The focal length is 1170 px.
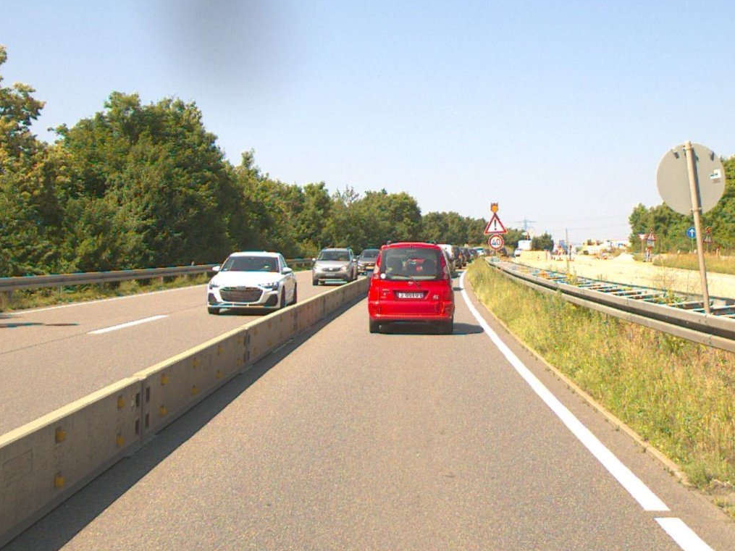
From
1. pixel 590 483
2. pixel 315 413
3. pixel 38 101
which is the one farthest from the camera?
pixel 38 101

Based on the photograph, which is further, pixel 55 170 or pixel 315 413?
pixel 55 170

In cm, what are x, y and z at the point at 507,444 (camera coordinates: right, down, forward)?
(113, 129, 936)

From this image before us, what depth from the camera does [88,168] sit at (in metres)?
55.2

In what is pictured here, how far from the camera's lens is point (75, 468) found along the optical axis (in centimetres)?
724

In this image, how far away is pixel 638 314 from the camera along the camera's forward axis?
14.6 meters

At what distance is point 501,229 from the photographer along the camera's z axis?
5839 cm

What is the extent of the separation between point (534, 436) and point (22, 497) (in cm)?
488

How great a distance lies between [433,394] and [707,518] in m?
5.96

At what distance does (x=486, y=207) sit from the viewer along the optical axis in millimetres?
58354

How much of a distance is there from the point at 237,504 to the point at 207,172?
64556mm

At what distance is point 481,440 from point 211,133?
63.8 meters

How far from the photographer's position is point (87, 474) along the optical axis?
753 centimetres

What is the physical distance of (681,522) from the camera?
6.67 m

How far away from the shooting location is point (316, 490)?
7.61m

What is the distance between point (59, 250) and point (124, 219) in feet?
13.7

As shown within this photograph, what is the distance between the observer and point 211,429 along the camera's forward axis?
10.2 m

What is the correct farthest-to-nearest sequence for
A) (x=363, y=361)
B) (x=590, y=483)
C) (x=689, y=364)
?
(x=363, y=361), (x=689, y=364), (x=590, y=483)

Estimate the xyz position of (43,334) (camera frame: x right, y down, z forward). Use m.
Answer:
(-5.80, 1.00, 21.38)

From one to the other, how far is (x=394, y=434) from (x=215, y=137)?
209 ft

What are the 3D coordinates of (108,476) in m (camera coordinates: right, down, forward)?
(-1.70, 1.26, 7.84)

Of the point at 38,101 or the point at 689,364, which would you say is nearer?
the point at 689,364

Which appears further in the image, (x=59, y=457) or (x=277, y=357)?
(x=277, y=357)
